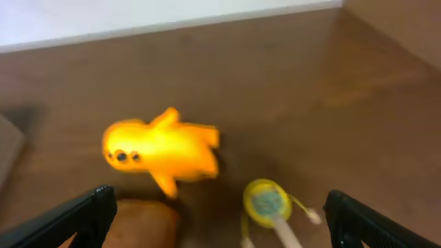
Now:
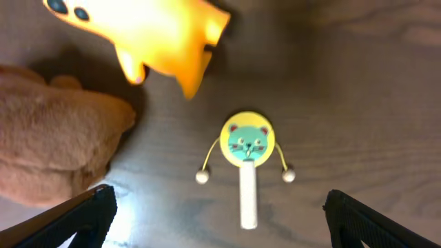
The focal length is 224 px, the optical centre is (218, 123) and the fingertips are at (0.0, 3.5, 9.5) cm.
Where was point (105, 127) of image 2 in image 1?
[161, 222]
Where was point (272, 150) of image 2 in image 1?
[290, 203]
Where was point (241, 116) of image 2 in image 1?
[254, 186]
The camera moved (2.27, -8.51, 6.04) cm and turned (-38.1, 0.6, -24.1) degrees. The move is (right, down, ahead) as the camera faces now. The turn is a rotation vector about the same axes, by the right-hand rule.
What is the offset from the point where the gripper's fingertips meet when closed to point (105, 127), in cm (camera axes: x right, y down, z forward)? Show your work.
In image 1: (161, 222)
Lens distortion: small
With the camera's turn undone = (161, 222) rotated by (38.1, -0.6, 24.1) degrees = (157, 38)
Shift in y = 38 - 127 = -89 px
Pixels from centre = 38 - 123 = -85 px
Depth = (focal length * move down - pixels from centre * move ahead) / shift = (224 * (-8.51) - (-85) * 6.04) / (-89) = (-1906.24 - (-513.4)) / (-89) = -1392.84 / (-89) = 15.6 cm
Right of the camera = (x - centre x) * depth / focal length = (105 - 218) * 15.6 / 224 = -7.9 cm
Down from the camera = (y - centre y) * depth / focal length = (127 - 123) * 15.6 / 224 = 0.3 cm
From the fingertips = (right, down, depth) - fingertips = (-7.9, 0.3, 15.6) - (0.0, 3.5, 9.5) = (-7.9, -3.2, 6.1) cm
Between the fingers? no
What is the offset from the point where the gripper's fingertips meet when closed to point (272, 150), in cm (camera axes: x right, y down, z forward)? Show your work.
In image 1: (290, 203)
Lens distortion: small
With the camera's turn undone = (290, 203) rotated by (38.1, -0.6, 24.1) degrees = (278, 74)
Shift in y = 74 - 150 = -76 px
Pixels from centre = 74 - 123 = -49 px
Depth = (focal length * move down - pixels from centre * move ahead) / shift = (224 * (-8.51) - (-49) * 6.04) / (-76) = (-1906.24 - (-295.96)) / (-76) = -1610.28 / (-76) = 21.2 cm
Right of the camera = (x - centre x) * depth / focal length = (272 - 218) * 21.2 / 224 = 5.1 cm
Down from the camera = (y - centre y) * depth / focal length = (150 - 123) * 21.2 / 224 = 2.6 cm
From the fingertips = (right, down, depth) - fingertips = (5.1, 2.6, 21.2) - (0.0, 3.5, 9.5) = (5.1, -0.9, 11.7) cm
Between the fingers? no
